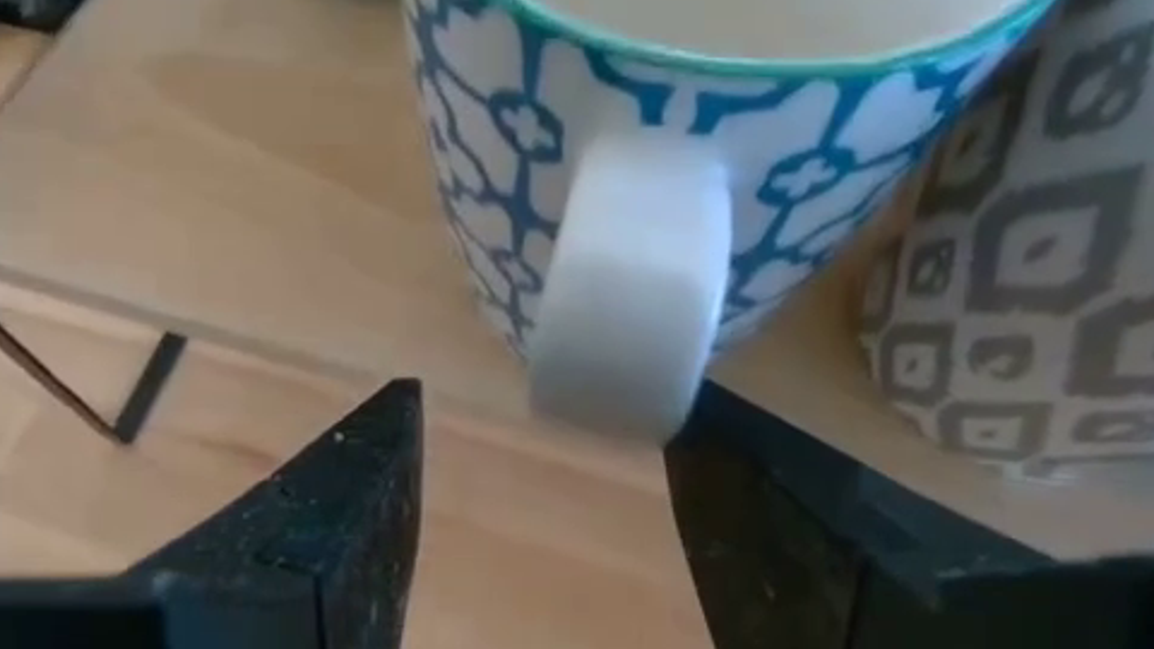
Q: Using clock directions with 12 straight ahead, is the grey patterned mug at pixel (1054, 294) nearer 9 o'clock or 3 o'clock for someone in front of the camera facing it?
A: 9 o'clock
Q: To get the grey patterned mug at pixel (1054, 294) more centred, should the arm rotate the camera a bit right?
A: yes
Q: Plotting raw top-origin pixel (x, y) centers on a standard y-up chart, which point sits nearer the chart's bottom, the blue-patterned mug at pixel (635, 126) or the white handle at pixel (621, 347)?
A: the blue-patterned mug
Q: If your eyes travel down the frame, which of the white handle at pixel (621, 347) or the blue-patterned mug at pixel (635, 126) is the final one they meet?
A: the white handle
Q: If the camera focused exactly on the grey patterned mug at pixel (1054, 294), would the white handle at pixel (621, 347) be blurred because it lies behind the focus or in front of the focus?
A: in front of the focus
